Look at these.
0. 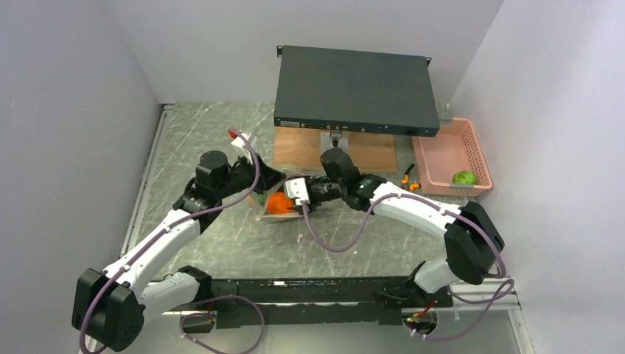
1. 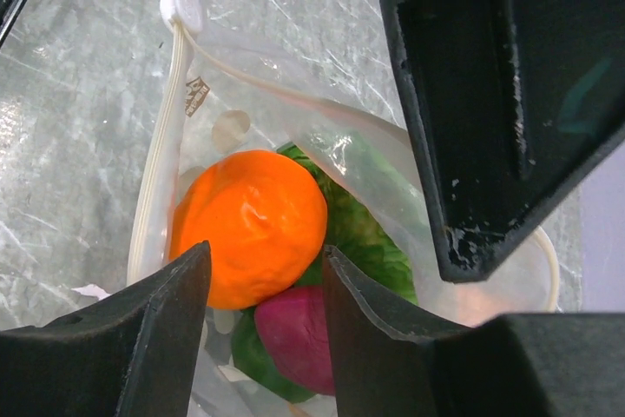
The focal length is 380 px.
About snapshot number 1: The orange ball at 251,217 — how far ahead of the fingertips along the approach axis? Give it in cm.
2.4 cm from the fingertips.

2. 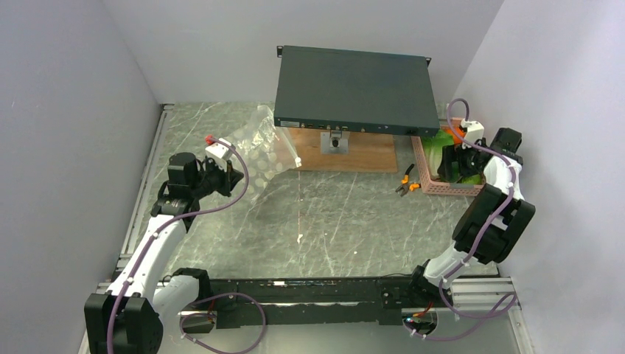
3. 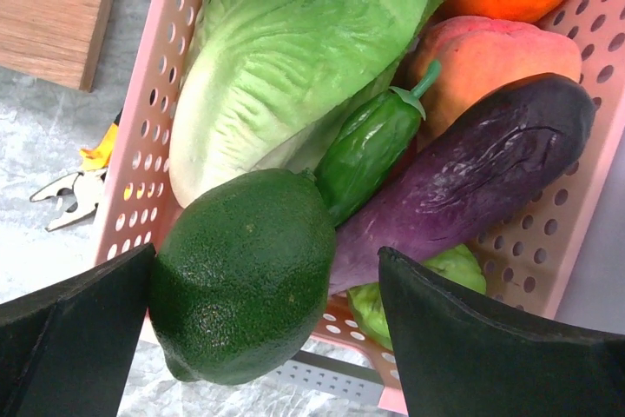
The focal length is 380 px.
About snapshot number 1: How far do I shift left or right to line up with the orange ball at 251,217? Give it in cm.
Around 0.7 cm to the left.

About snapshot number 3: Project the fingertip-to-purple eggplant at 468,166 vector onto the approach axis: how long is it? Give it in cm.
About 2.6 cm along the axis.

